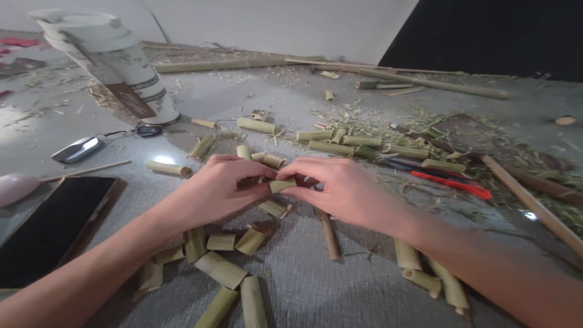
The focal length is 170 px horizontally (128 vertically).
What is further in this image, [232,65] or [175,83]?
[232,65]

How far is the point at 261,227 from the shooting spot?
228 millimetres

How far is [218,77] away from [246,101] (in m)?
0.15

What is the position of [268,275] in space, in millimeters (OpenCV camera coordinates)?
(-26, 167, 194)

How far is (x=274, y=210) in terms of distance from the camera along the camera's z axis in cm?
22.8

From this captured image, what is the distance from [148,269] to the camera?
17.6 centimetres

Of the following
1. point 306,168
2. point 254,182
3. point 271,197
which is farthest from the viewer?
point 271,197

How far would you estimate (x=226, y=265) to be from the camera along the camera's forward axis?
181 mm

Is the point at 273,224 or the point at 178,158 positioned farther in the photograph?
the point at 178,158

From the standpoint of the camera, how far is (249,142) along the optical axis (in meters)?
0.32

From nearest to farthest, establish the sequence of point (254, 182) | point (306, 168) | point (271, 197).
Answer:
1. point (306, 168)
2. point (254, 182)
3. point (271, 197)

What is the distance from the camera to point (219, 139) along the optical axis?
1.035 ft

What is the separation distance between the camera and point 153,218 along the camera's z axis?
15.5cm

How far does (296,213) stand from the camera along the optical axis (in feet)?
0.80

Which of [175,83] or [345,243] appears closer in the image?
[345,243]

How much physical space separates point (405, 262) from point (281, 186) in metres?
0.18

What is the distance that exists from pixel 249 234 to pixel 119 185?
0.704 feet

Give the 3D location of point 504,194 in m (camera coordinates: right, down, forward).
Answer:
(0.342, 0.065, 0.292)

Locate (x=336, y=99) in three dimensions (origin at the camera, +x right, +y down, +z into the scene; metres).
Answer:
(0.111, -0.210, 0.431)

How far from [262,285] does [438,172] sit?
1.092 feet

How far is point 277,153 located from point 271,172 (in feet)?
0.30

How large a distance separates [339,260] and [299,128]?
0.952ft

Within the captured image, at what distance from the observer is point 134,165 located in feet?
0.88
